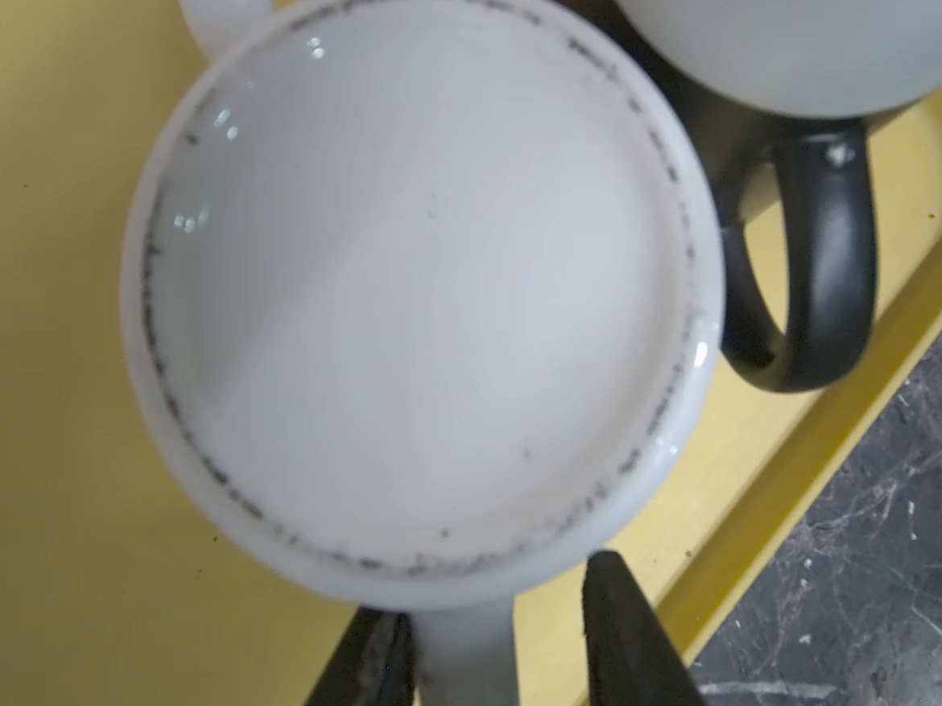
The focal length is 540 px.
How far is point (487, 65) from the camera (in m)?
0.072
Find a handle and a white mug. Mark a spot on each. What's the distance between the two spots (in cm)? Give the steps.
Handle: at (468, 675), depth ~ 7.7 cm
White mug: at (425, 266), depth ~ 7.0 cm
Difference across the image ~ 5.5 cm
Depth difference = 7.7 - 7.0 = 0.7 cm
Straight-line distance = sqrt(difference across the image**2 + depth difference**2) = sqrt(5.5**2 + 0.7**2) = 5.5 cm
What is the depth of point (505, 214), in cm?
7.1
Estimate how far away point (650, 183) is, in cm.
7.1
